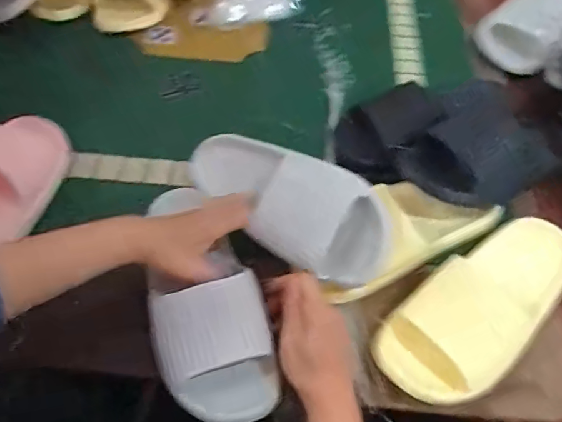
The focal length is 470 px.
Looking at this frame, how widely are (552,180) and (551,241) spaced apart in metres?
0.10

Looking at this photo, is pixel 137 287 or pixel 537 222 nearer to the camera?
pixel 137 287

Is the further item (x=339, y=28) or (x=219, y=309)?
(x=339, y=28)

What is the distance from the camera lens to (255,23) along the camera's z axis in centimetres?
74.9

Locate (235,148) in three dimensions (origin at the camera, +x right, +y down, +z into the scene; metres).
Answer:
(-0.053, -0.073, 0.550)

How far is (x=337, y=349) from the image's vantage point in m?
0.42

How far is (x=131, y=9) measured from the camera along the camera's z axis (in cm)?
78.5

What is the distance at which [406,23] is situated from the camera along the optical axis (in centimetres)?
78.2

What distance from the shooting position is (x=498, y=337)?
0.45 metres

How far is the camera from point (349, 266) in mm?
448

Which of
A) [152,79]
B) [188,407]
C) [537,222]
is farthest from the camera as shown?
[152,79]

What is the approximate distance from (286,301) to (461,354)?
174 mm

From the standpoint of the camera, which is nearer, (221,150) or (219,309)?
(219,309)

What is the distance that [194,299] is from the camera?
431 mm

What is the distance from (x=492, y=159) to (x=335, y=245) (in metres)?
0.23

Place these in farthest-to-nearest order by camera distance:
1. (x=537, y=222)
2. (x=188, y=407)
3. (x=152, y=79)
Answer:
(x=152, y=79), (x=537, y=222), (x=188, y=407)

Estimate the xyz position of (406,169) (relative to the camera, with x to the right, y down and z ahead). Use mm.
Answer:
(150, -50, 560)

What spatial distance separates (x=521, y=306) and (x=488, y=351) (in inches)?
2.44

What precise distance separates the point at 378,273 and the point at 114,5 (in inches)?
25.24

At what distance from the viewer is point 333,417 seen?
1.324ft

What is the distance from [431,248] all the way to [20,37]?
0.67m

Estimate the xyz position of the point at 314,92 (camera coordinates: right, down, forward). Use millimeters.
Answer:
(49, -173, 688)

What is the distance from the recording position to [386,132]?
1.891 ft
